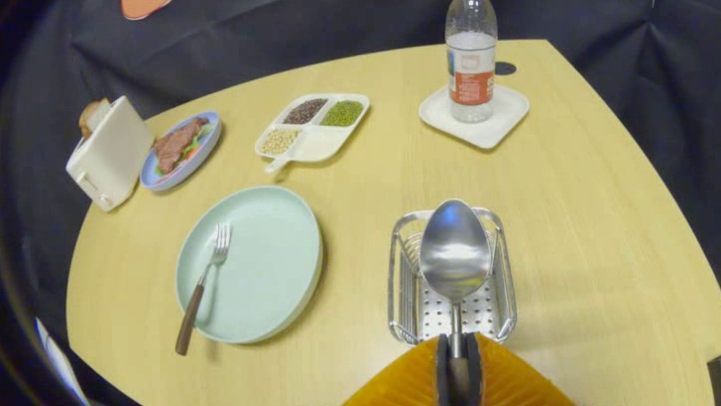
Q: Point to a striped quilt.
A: can't see any striped quilt
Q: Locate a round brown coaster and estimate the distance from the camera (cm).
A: not in the image
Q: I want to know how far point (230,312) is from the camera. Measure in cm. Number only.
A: 31.1
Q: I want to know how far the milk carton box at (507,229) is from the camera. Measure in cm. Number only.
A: not in the image
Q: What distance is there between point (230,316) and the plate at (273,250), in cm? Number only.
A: 10.0
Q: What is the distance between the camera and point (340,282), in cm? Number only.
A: 31.1
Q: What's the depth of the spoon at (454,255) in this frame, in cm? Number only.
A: 15.1
